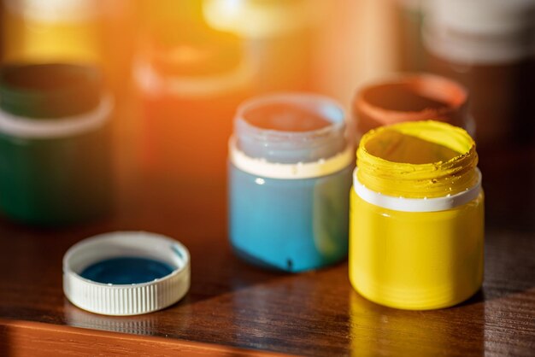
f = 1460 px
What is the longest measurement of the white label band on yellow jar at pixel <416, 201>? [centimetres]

3.3 centimetres

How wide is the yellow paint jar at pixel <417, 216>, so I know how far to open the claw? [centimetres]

3.6 centimetres

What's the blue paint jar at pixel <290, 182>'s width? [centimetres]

3.5 centimetres

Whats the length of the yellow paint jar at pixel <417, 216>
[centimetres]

5.1 centimetres

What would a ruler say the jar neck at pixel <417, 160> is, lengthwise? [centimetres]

3.3 centimetres

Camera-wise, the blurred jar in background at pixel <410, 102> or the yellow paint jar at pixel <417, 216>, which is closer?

the yellow paint jar

